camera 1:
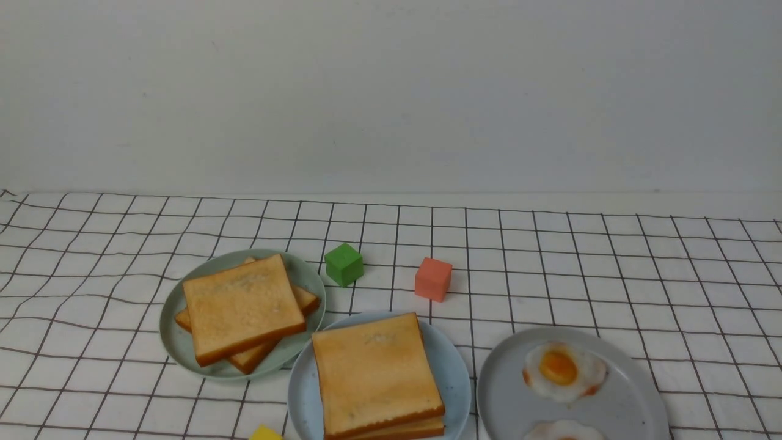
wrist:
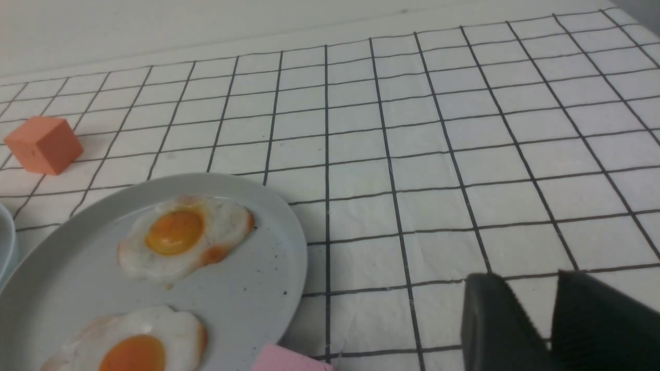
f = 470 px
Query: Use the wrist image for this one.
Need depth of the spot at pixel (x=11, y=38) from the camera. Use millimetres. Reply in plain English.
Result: Maybe 540 millimetres.
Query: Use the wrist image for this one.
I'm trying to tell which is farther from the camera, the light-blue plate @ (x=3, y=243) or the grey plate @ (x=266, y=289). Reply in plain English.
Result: It would be the light-blue plate.
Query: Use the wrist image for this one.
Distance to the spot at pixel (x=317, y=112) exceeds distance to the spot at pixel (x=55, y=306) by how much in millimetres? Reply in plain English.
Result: I'd say 129 millimetres.
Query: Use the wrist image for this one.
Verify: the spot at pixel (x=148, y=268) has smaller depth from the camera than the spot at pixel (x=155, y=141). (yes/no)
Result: yes
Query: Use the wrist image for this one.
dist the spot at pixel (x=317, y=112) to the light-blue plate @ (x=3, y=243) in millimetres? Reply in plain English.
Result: Around 259 millimetres, point to point.
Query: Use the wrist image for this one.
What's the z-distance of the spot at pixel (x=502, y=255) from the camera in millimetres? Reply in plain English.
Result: Approximately 280 millimetres.
